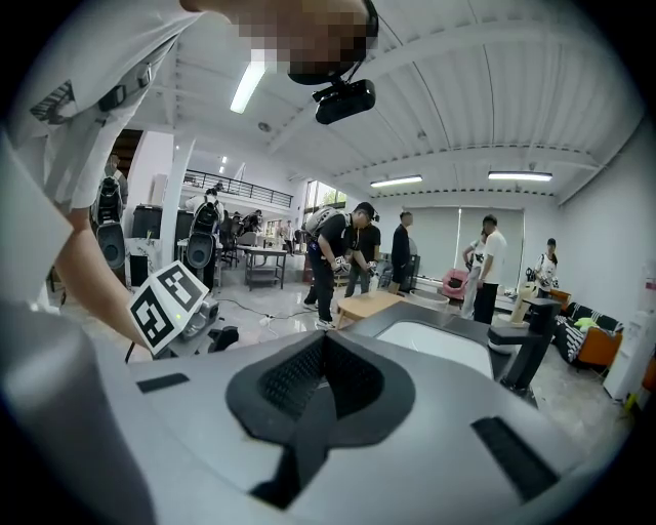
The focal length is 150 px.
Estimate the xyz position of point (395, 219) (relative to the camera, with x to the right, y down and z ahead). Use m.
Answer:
(2.007, -1.158, 4.391)

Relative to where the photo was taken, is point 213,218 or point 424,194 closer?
point 213,218

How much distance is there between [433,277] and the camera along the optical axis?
3.722m

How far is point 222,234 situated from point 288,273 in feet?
5.341

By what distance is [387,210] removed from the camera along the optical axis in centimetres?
452.3

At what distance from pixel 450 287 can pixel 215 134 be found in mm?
5650

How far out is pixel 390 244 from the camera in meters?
4.554

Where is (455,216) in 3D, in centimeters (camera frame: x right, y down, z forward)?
(326.1, -106.5, 325.9)

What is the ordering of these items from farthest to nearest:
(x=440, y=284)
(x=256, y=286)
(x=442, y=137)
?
(x=440, y=284), (x=256, y=286), (x=442, y=137)

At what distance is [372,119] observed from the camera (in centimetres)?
170.3

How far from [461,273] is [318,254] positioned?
343.9 cm

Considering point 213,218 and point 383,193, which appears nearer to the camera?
point 213,218

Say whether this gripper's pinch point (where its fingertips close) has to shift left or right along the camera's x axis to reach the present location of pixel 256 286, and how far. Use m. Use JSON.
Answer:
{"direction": "left", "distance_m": 1.394}

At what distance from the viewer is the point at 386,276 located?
4023 millimetres

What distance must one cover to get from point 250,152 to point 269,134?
510mm

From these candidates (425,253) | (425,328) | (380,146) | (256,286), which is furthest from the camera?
(425,253)

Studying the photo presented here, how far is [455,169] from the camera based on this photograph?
2.302m

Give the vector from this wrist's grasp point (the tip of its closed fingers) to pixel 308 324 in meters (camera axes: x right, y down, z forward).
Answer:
(-0.240, 0.746, 1.670)

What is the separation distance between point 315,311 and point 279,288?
1099 mm

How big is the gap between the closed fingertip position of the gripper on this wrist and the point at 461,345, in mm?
490

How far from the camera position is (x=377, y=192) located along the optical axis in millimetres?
4369

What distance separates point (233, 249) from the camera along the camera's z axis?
306.4 centimetres

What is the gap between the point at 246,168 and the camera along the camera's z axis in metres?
5.651

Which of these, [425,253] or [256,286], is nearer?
[256,286]

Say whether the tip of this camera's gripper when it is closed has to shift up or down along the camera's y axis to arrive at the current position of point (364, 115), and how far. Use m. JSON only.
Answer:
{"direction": "up", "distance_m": 2.019}

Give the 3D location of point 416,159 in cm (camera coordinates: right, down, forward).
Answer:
(158.3, -177.8, 228.9)

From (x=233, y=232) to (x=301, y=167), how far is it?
2115mm
